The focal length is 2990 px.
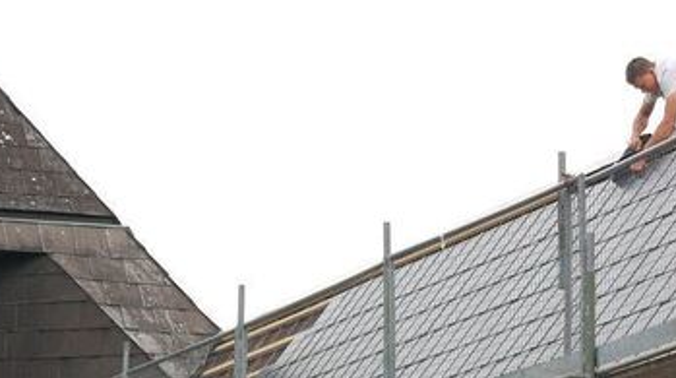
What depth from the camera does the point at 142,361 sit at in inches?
1122

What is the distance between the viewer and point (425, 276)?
1992 cm

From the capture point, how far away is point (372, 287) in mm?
21290

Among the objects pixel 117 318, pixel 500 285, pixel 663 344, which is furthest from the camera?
pixel 117 318

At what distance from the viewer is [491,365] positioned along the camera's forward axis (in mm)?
18274

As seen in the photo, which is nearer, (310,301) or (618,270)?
(618,270)

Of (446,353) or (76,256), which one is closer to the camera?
(446,353)

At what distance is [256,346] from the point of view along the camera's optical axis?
73.3 ft

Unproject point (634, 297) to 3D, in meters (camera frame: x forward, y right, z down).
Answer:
(16.45, 1.64, 0.60)

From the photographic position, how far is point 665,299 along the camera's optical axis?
52.6ft

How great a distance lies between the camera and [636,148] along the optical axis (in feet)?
63.4

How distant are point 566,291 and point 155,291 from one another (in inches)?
534

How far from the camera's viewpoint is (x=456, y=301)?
1919 centimetres

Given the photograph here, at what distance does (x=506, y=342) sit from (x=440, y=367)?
3.03ft

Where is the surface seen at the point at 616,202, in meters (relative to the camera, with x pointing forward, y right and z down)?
(17.15, 1.60, 0.08)

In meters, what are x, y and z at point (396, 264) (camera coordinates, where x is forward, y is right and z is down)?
(20.71, 0.40, 0.52)

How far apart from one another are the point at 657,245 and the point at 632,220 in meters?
0.52

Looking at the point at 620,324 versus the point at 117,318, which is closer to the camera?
the point at 620,324

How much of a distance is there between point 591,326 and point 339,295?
544 cm

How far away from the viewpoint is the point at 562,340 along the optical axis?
17141mm

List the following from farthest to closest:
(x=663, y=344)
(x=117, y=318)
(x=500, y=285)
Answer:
(x=117, y=318) > (x=500, y=285) > (x=663, y=344)

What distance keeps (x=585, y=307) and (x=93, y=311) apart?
13692mm

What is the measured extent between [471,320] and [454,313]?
1.09 ft
